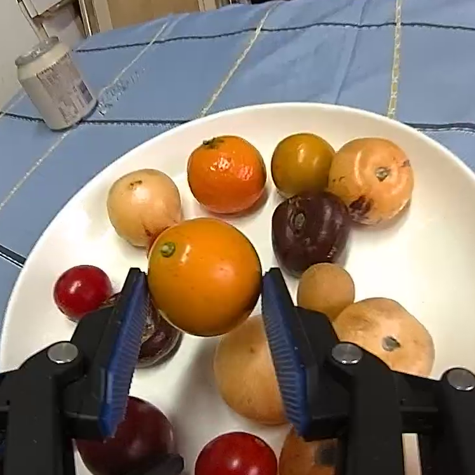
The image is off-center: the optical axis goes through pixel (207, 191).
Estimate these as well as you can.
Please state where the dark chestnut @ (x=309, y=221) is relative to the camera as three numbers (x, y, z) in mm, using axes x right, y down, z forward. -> [49, 18, 174]
